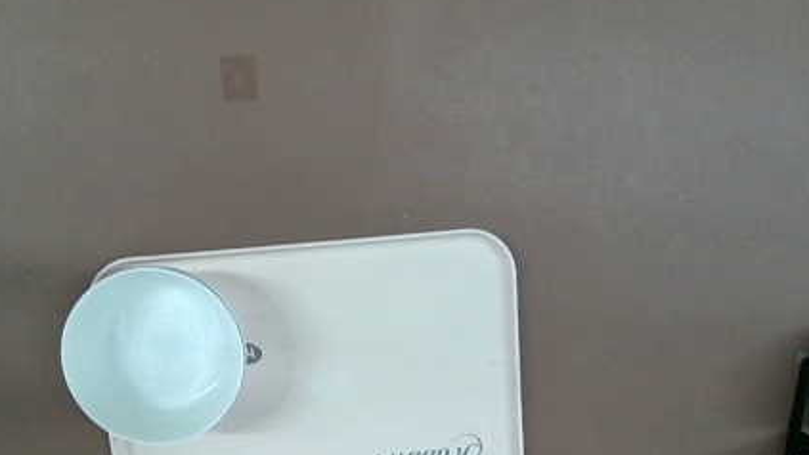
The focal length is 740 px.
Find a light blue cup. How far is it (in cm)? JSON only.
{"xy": [152, 343], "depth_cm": 52.6}
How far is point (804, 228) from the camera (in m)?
0.545
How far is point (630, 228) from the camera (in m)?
0.539
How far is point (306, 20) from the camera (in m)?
0.501
